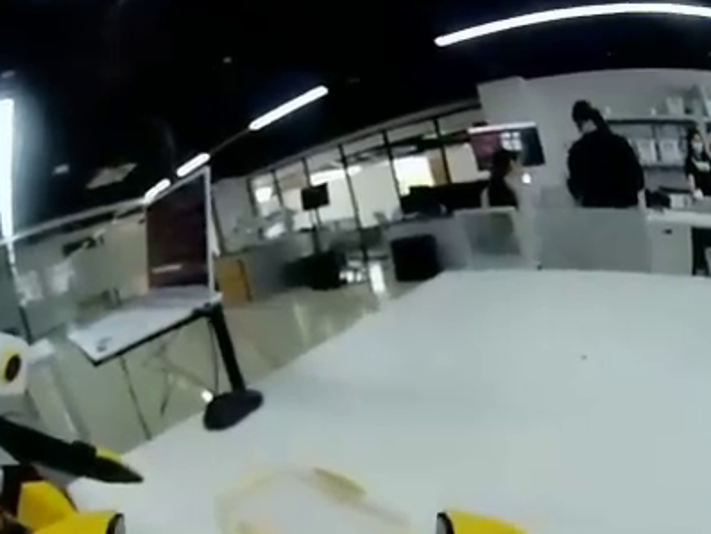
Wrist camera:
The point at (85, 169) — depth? 3.77 metres
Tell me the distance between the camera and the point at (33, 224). 3.92 metres
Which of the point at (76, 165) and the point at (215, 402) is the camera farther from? The point at (76, 165)
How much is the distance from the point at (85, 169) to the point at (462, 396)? 4.98 metres
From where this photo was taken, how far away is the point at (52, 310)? 3.84 metres
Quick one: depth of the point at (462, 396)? 0.47 metres
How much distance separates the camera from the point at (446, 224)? 4.36 metres
